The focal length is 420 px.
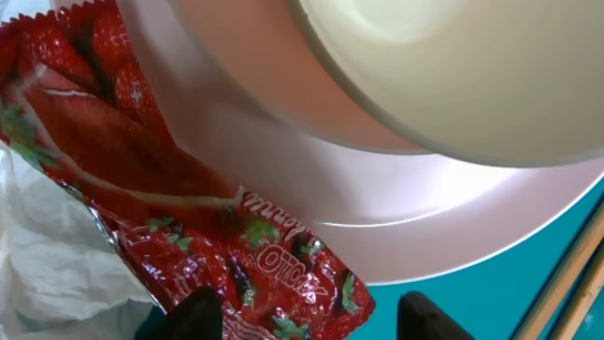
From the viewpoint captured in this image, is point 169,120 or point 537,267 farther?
point 537,267

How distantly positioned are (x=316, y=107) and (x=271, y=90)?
0.45 inches

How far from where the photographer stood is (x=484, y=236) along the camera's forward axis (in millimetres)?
149

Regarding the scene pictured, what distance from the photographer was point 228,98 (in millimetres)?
139

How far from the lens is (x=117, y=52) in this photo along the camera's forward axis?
11.4 centimetres

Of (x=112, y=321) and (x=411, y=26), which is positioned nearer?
(x=411, y=26)

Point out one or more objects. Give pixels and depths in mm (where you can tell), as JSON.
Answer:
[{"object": "red foil wrapper", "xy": [156, 211], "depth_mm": 104}, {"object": "pink plate", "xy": [439, 219], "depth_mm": 155}, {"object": "cream cup", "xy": [479, 44]}]

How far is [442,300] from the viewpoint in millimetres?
178

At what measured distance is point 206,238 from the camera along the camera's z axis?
112mm

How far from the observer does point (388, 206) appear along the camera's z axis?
0.509 feet

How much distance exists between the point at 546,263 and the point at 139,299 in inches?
6.39

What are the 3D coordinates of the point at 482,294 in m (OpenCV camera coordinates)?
(0.077, 0.053, 0.178)

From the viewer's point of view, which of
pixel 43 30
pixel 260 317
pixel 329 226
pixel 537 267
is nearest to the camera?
pixel 43 30

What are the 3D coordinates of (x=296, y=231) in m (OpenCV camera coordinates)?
(-0.001, 0.018, 0.126)

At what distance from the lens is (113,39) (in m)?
0.11

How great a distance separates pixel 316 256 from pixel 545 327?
0.413 ft

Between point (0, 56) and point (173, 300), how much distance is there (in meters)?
0.08

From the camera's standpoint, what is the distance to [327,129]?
0.313 ft
